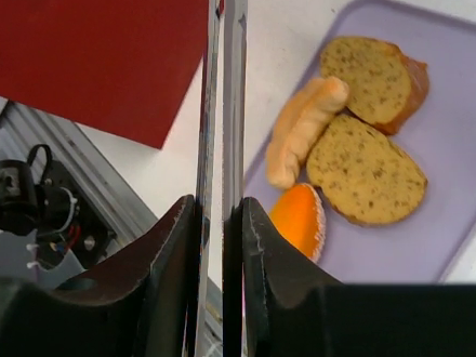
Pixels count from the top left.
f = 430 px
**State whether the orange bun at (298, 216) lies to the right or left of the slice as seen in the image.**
Left

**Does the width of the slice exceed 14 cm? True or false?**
False

